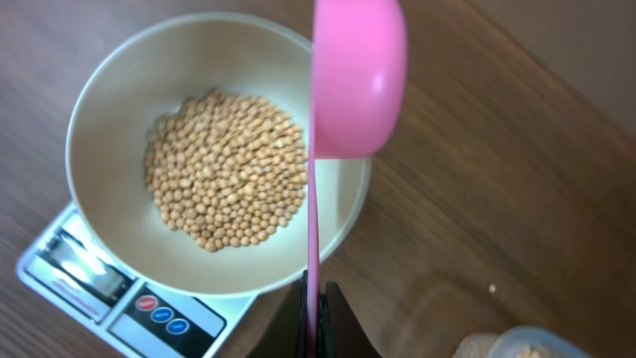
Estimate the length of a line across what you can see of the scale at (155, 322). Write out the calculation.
Physical span ≈ 15.5 cm
Edge pixels: (30, 245), (222, 341)
Apparent span = √((222 - 30)² + (341 - 245)²) = 215 px
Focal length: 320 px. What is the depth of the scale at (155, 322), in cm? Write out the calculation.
Depth = focal length × physical span / apparent span = 320 × 15.5 / 215 = 23.1 cm
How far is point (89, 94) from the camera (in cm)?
17.8
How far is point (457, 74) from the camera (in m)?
0.353
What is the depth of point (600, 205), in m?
0.360
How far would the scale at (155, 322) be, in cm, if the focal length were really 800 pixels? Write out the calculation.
Depth = focal length × physical span / apparent span = 800 × 15.5 / 215 = 57.7 cm
